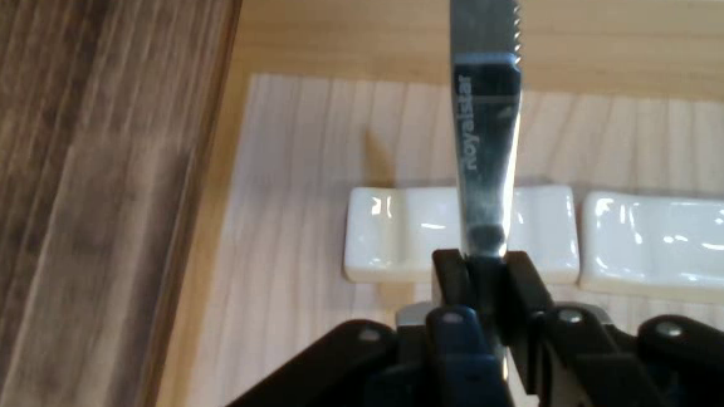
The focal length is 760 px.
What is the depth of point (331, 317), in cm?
36.3
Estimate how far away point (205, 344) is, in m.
0.367
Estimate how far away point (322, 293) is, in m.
0.368
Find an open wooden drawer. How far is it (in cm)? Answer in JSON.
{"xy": [321, 25], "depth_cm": 35.5}
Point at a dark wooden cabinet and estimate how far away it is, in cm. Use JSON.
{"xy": [57, 151], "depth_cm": 29.0}
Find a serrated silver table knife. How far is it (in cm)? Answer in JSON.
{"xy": [484, 101], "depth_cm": 16.8}
